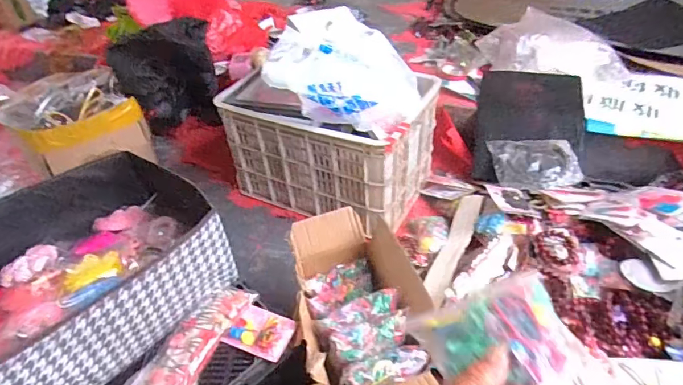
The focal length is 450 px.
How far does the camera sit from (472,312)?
0.319 m

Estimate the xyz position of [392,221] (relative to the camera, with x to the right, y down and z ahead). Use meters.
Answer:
(0.132, 0.076, 1.180)

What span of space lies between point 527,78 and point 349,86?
2.212ft

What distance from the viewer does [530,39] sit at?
1.392 meters

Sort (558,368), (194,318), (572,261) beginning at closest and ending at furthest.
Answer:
(558,368) → (194,318) → (572,261)

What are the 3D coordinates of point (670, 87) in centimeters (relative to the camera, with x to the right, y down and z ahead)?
(98.0, -31.1, 135.0)

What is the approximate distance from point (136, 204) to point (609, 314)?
0.944 m

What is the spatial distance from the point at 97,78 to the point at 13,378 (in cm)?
100.3

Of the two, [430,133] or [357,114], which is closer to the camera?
[357,114]

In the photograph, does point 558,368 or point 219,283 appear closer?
point 558,368

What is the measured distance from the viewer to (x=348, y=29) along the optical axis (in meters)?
1.144

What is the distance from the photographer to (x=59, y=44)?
1.785 metres

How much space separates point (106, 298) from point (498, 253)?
2.481ft

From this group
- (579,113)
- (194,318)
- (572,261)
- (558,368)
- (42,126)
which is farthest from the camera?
(579,113)

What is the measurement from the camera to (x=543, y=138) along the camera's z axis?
4.031ft

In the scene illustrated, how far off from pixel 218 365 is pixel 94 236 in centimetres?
36.7

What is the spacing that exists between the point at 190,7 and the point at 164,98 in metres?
0.354

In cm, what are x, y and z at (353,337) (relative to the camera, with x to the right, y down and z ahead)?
(1.9, 22.6, 71.0)

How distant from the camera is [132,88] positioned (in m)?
1.313

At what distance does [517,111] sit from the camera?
1296mm

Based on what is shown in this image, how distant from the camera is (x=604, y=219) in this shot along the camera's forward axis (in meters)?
0.964

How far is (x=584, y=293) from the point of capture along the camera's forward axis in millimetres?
893

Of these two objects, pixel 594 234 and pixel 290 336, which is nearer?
pixel 290 336
